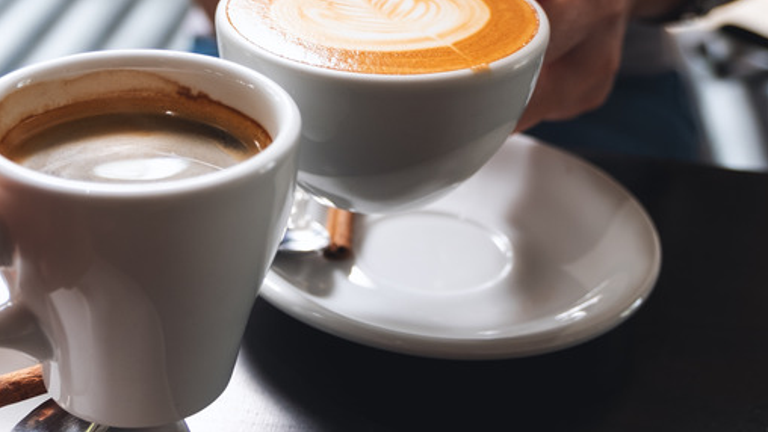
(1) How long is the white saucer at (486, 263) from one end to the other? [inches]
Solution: approximately 5.5 in
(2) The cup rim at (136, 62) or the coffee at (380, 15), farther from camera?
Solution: the coffee
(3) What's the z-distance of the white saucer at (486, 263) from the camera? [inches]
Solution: approximately 19.3 in
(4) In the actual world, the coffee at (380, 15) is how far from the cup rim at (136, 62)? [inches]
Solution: approximately 4.8 in
